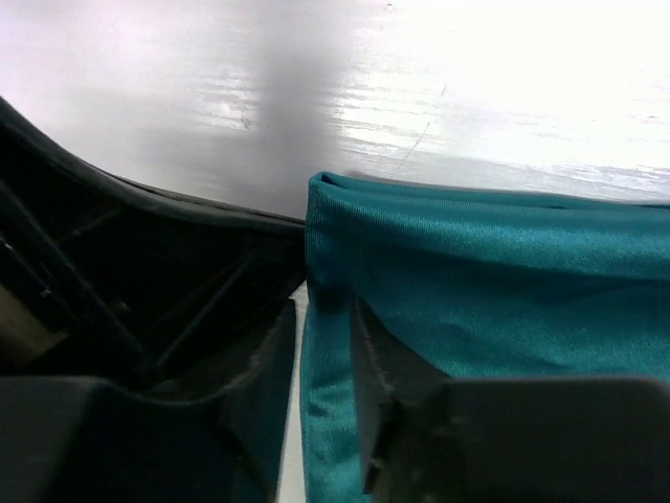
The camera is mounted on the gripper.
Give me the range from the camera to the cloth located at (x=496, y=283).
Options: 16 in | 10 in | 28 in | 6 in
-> 6 in
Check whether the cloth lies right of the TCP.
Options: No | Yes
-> Yes
